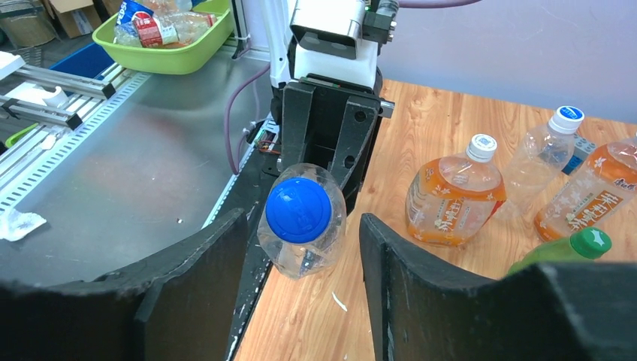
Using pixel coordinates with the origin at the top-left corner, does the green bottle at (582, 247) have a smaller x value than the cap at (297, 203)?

no

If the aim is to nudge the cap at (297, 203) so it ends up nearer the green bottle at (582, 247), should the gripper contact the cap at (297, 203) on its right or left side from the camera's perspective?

left

